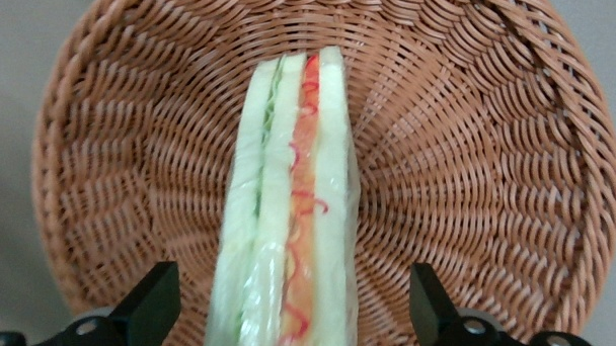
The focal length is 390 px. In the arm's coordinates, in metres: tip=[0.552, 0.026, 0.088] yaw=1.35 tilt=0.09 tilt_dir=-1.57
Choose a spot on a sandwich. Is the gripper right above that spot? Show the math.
Sandwich: pixel (288, 219)
Where the gripper would land: (297, 268)
Offset right in the image ≈ -0.002 m
Offset up in the image ≈ 0.025 m
Image right, in the arm's axes = (cos(yaw), sin(yaw)) = (cos(1.35), sin(1.35)) = (0.219, 0.976)
Image up, in the arm's axes = (-sin(yaw), cos(yaw)) = (-0.976, 0.219)
Move = offset right · image right + offset up · image up = -0.002 · (0.219, 0.976) + 0.025 · (-0.976, 0.219) = (-0.025, 0.004) m
Target = tip + move = (0.552, 0.026) + (-0.025, 0.004) = (0.527, 0.030) m
Distance to move = √((-0.025)² + 0.004²) = 0.025 m
Lined up (within 0.02 m)? 0.025 ≥ 0.02, so no
